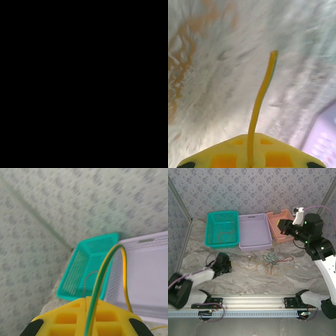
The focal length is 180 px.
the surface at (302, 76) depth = 126 mm
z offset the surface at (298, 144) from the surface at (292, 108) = 94 mm
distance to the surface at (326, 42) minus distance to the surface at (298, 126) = -77 mm
